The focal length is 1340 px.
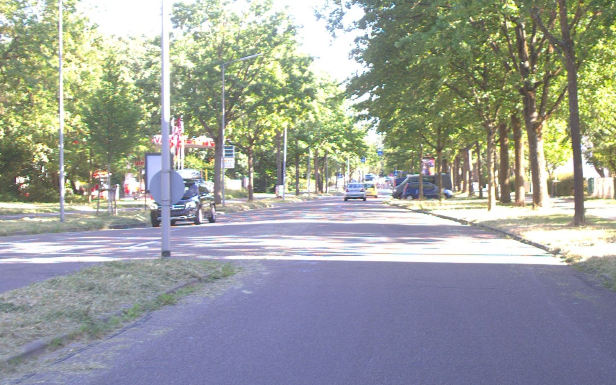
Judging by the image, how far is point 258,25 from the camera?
78454mm

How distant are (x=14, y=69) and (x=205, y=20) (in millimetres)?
19758

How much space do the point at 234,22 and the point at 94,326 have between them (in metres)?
67.0

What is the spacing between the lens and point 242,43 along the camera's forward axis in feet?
255

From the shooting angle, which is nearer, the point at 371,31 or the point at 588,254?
the point at 588,254

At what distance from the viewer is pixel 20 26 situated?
62.2 meters

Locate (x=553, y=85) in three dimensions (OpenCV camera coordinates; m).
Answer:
(9.35, -4.06, 51.19)

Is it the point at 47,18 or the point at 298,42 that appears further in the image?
the point at 298,42

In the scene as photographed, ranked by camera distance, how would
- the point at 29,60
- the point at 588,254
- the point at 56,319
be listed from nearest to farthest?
the point at 56,319, the point at 588,254, the point at 29,60

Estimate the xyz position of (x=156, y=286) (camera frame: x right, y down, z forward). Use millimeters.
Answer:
(-1943, 1204, 17185)

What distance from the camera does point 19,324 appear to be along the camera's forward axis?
12589mm

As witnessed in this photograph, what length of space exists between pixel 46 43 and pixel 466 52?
17140mm

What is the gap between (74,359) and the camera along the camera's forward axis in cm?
1119

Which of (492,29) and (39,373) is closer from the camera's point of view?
(39,373)

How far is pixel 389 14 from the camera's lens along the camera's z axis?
172 feet

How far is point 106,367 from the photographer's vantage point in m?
10.7

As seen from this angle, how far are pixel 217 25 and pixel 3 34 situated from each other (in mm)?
18869

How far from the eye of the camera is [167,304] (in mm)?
15494

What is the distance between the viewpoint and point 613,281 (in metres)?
19.7

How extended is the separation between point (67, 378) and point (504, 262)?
1516cm

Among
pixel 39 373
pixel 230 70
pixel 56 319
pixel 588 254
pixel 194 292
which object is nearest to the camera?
pixel 39 373

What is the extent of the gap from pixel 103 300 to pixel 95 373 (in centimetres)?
475

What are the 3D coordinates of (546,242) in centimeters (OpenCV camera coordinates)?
(561, 117, 3162)
